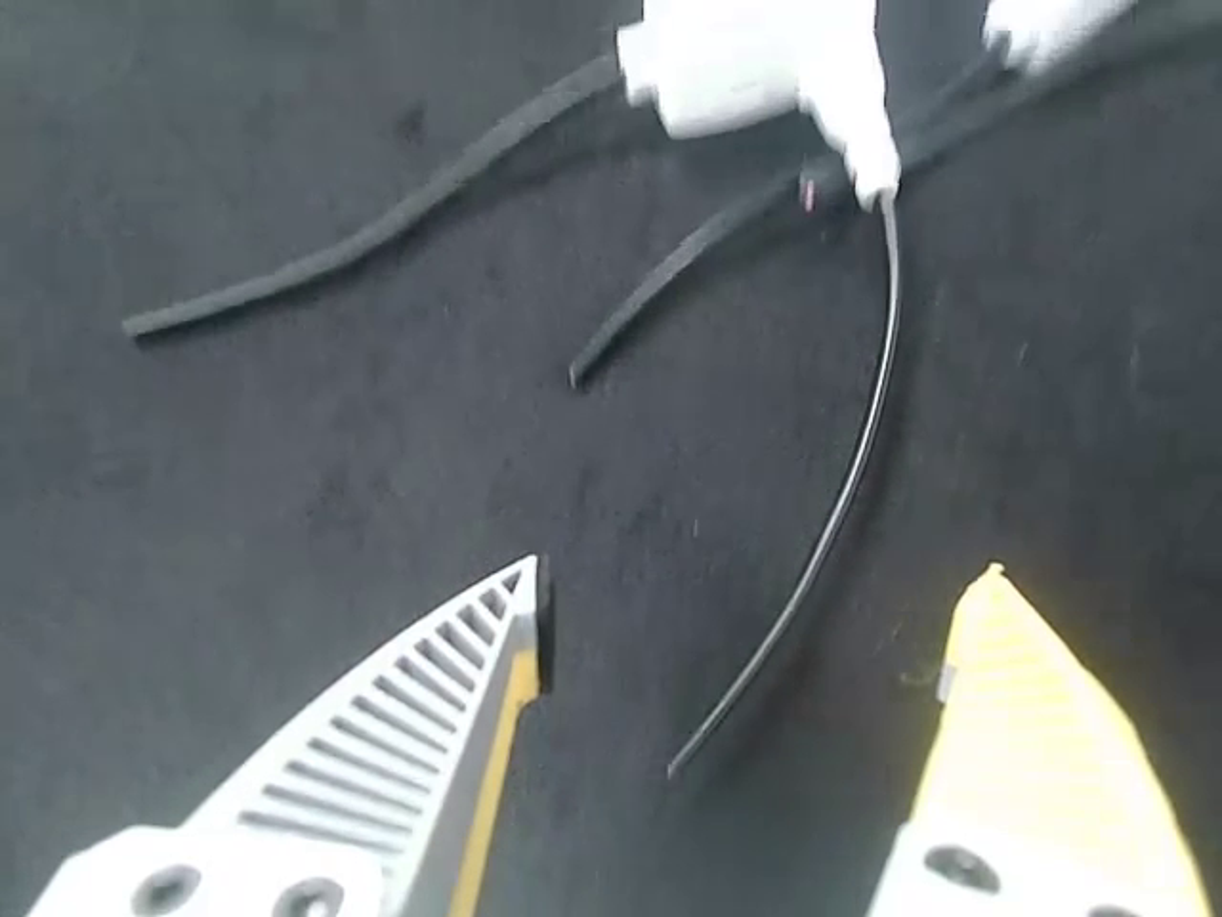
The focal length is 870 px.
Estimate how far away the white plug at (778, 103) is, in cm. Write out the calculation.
Actual size ≈ 5.9 cm
Edge pixels: (634, 103), (883, 103)
Apparent size = 883 − 634 = 249 px
Distance from the camera = focal length × actual size / apparent size = 870 × 5.9 / 249 = 20.6 cm
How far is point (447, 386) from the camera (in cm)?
19.6
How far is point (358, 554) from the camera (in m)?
0.187
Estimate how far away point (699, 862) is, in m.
0.169
